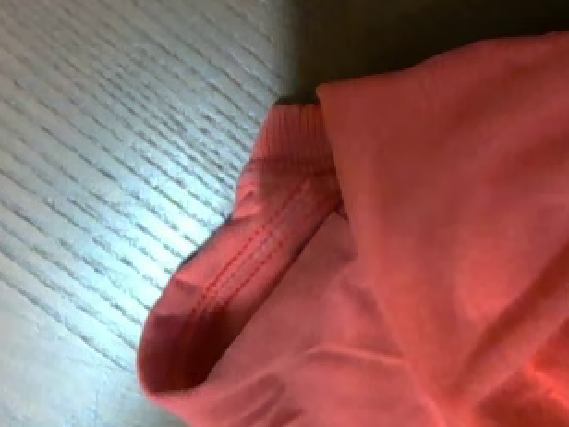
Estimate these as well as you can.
Quick one: depth of the shirt near (x=562, y=206)?
A: 15 inches
B: 5 inches
C: 27 inches
D: 9 inches
Answer: B
Distance from point (x=204, y=337) to point (x=551, y=239)?
A: 4 inches
B: 16 inches
C: 10 inches
D: 6 inches
Answer: A
For this image, is point (x=242, y=37) less than 14 inches away from the camera?
A: Yes
B: No
Answer: A
